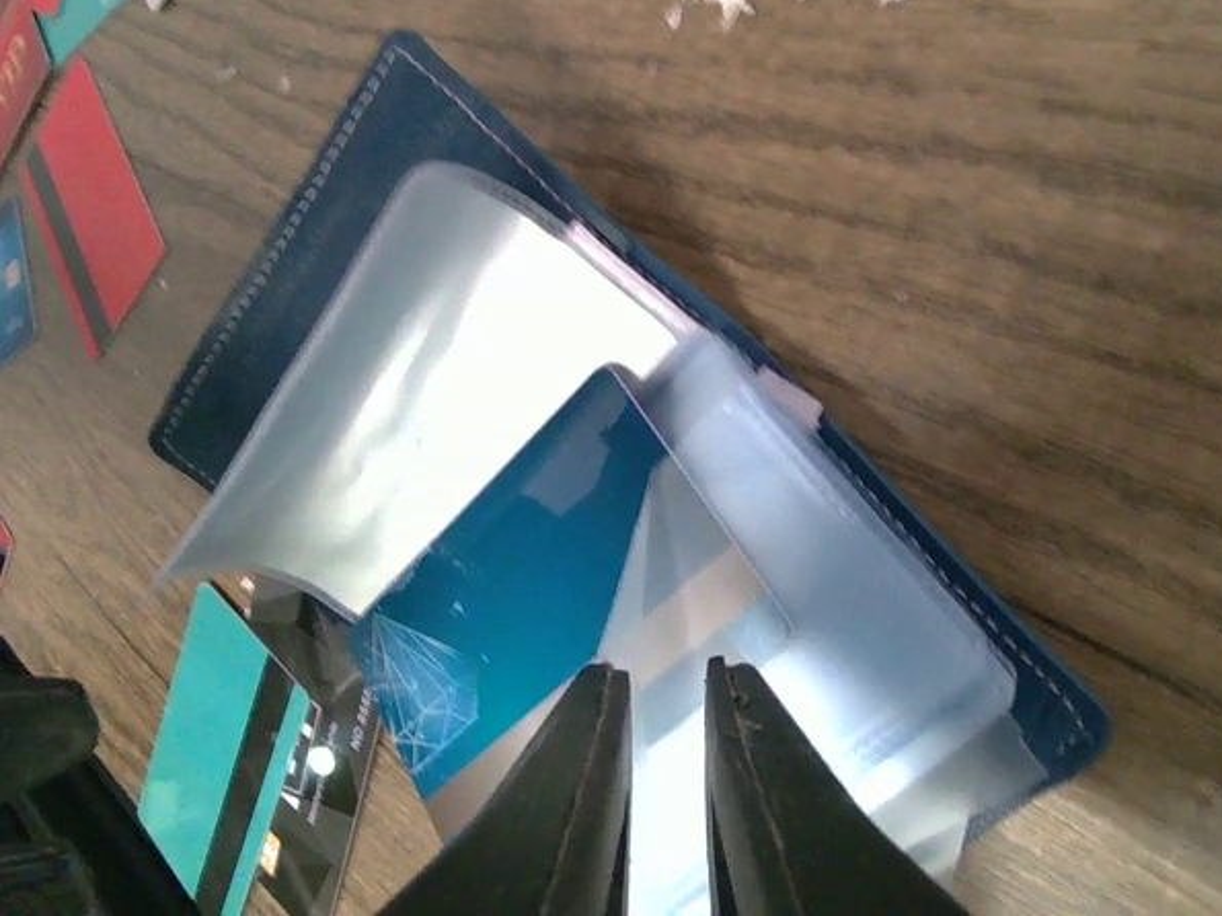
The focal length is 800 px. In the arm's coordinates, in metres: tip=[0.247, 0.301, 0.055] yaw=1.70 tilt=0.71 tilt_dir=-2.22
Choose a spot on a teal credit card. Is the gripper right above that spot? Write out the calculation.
Teal credit card: at (235, 721)
Spot straight below the gripper: (759, 662)
Error right in the image ≈ -0.159 m
Error up in the image ≈ -0.042 m
Image right, in the arm's axes = (cos(yaw), sin(yaw)) = (cos(1.70), sin(1.70)) = (-0.129, 0.992)
Image up, in the arm's axes = (-sin(yaw), cos(yaw)) = (-0.992, -0.129)
Move = error right × image right + error up × image up = -0.159 × (-0.129, 0.992) + (-0.042) × (-0.992, -0.129) = (0.062, -0.152) m
Goal = tip + move = (0.247, 0.301) + (0.062, -0.152) = (0.309, 0.149) m
Distance to move = √(0.062² + (-0.152)²) = 0.164 m
Lined up (within 0.02 m)? 0.164 ≥ 0.02, so no
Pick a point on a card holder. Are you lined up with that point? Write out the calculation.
Card holder: at (413, 113)
Spot straight below the gripper: (759, 662)
Error right in the image ≈ -0.056 m
Error up in the image ≈ 0.089 m
Image right, in the arm's axes = (cos(yaw), sin(yaw)) = (cos(1.70), sin(1.70)) = (-0.129, 0.992)
Image up, in the arm's axes = (-sin(yaw), cos(yaw)) = (-0.992, -0.129)
Move = error right × image right + error up × image up = -0.056 × (-0.129, 0.992) + 0.089 × (-0.992, -0.129) = (-0.081, -0.067) m
Goal = tip + move = (0.247, 0.301) + (-0.081, -0.067) = (0.166, 0.234) m
Distance to move = √((-0.081)² + (-0.067)²) = 0.105 m
Lined up (within 0.02 m)? 0.105 ≥ 0.02, so no
